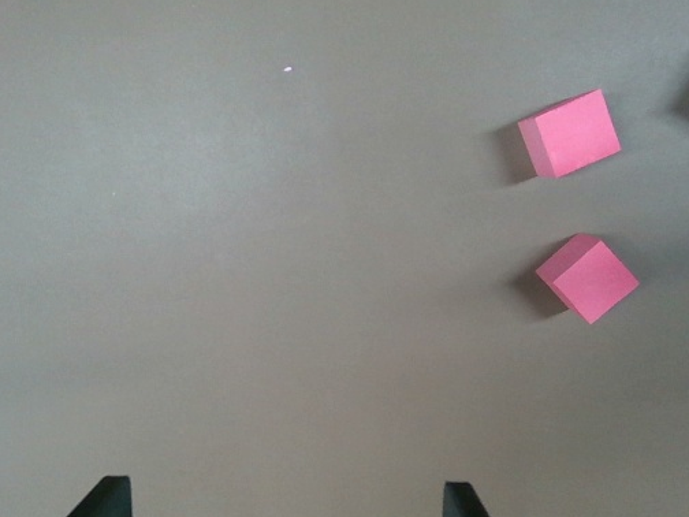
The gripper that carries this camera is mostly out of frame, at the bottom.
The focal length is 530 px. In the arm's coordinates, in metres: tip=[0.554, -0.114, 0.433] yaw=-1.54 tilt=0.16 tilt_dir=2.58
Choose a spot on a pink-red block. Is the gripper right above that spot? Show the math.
Pink-red block: at (588, 278)
Going straight down, the gripper lands at: (347, 276)
Gap right in the picture ~ 0.235 m
Gap up in the picture ~ 0.008 m
Picture right, in the arm's axes = (cos(yaw), sin(yaw)) = (cos(-1.54), sin(-1.54)) = (0.031, -1.000)
Picture up, in the arm's axes = (-sin(yaw), cos(yaw)) = (1.000, 0.031)
Move = gap right * picture right + gap up * picture up = 0.235 * (0.031, -1.000) + 0.008 * (1.000, 0.031) = (0.015, -0.235) m
New position = tip + move = (0.554, -0.114) + (0.015, -0.235) = (0.569, -0.349) m
Length of the move = sqrt(0.015**2 + (-0.235)**2) = 0.235 m
Lined up (within 0.02 m)? 0.235 >= 0.02, so no
